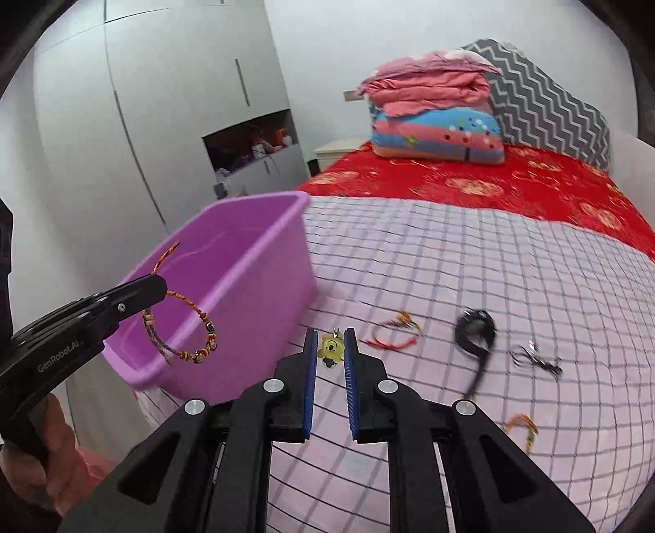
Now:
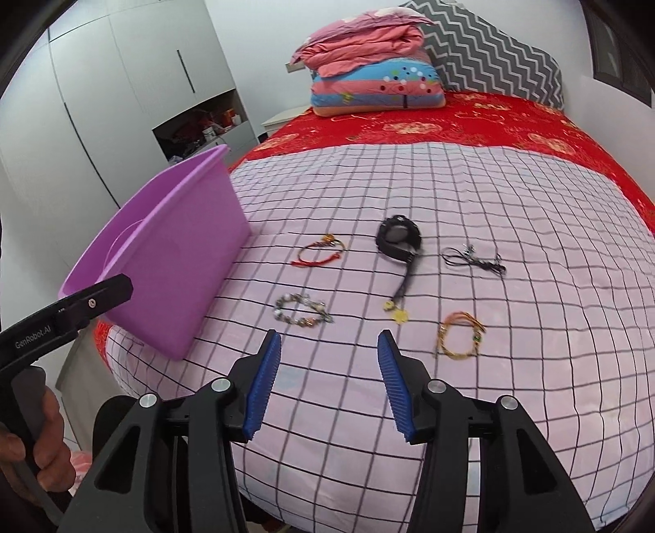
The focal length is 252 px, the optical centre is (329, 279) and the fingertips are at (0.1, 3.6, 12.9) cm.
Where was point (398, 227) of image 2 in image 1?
[478, 322]
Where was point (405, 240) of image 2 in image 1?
[478, 332]
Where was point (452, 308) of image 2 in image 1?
[515, 409]
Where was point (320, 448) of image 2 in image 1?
[384, 530]
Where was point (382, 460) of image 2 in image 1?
out of view
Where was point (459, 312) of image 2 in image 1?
[520, 414]
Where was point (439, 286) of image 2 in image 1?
[506, 386]
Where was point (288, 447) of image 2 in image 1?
[352, 527]
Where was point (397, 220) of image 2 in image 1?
[479, 315]
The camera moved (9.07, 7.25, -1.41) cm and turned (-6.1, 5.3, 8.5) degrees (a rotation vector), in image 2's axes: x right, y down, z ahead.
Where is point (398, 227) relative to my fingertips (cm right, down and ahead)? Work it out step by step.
Same point in image 1: (478, 322)
Lens distortion: too large to triangulate
Depth by eye ≈ 35.1 cm
Right of the camera ≈ 10.0 cm
Down from the camera ≈ -7.6 cm
From the fingertips = (right, down, depth) − fingertips = (10.0, -7.6, 35.1) − (0.1, 3.6, 12.9) = (9.9, -11.2, 22.2) cm
Between the fingers? no
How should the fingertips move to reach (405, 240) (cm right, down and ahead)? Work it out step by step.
Same point in image 1: (478, 332)
Lens distortion: too large to triangulate
Depth by eye ≈ 35.5 cm
Right of the camera ≈ 11.1 cm
Down from the camera ≈ -5.8 cm
From the fingertips = (right, down, depth) − fingertips = (11.1, -5.8, 35.5) − (0.1, 3.6, 12.9) = (11.0, -9.4, 22.6) cm
Between the fingers? no
